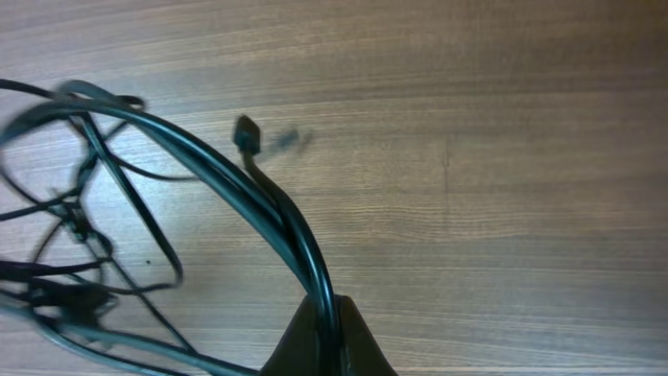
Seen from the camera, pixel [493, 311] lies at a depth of 0.320m.
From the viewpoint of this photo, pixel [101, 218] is 0.380m away.
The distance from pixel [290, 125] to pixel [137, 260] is 0.224m.
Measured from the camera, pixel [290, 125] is 0.366m away.
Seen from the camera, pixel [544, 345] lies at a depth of 0.312m.
